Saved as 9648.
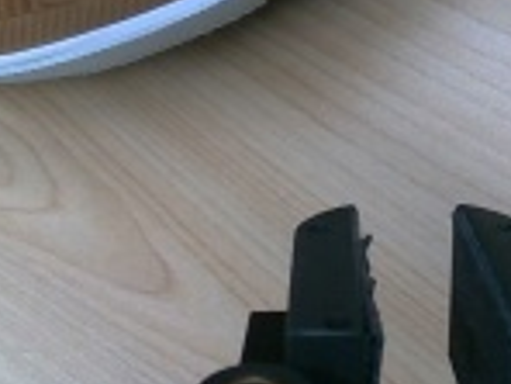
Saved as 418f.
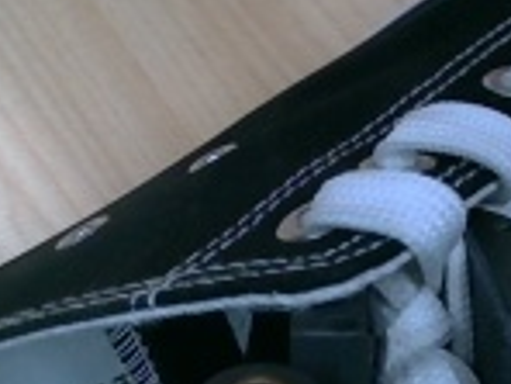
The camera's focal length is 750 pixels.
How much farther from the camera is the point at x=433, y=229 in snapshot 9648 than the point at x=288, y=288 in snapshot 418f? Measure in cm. 9.4 centimeters
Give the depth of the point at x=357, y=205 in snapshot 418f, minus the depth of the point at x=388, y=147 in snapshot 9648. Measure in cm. -9.5 centimeters
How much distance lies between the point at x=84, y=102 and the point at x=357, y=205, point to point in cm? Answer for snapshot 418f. approx. 9.7 centimeters
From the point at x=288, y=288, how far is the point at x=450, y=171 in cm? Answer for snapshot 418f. approx. 3.1 centimeters
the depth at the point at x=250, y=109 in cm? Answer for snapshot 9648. approx. 19.4 centimeters
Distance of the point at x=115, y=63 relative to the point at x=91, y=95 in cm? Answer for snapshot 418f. approx. 0.9 centimeters
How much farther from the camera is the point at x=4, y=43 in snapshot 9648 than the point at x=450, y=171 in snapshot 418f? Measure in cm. 6.9 centimeters
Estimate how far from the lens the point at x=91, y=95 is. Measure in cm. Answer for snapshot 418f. approx. 17.3 centimeters
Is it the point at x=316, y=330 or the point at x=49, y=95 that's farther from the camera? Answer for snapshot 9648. the point at x=49, y=95
